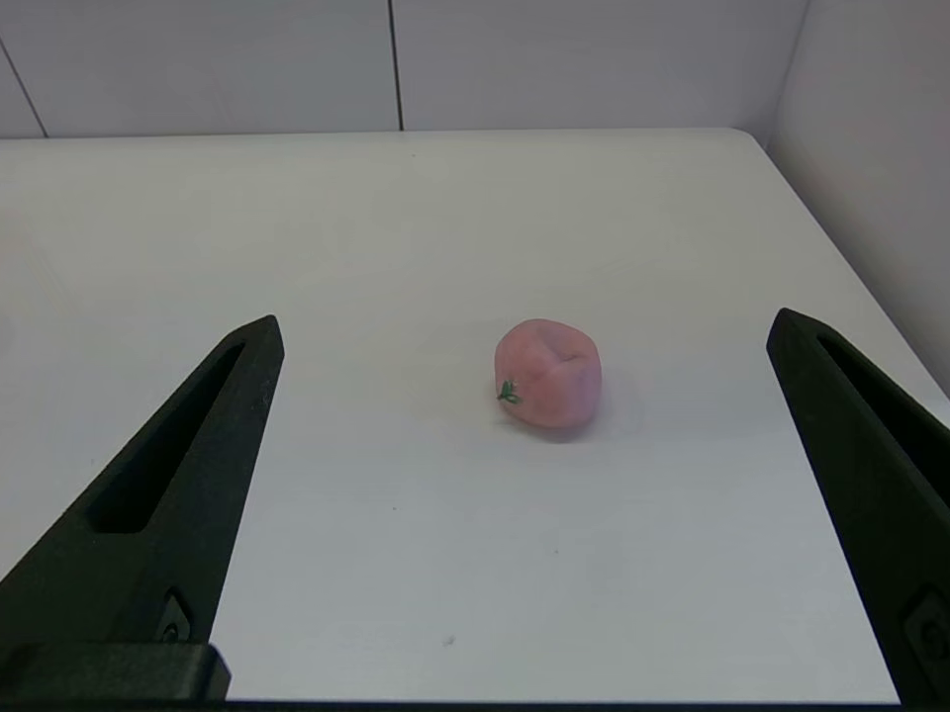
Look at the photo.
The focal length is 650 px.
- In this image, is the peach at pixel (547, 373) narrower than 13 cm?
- Yes
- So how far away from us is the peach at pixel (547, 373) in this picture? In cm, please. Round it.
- 35 cm
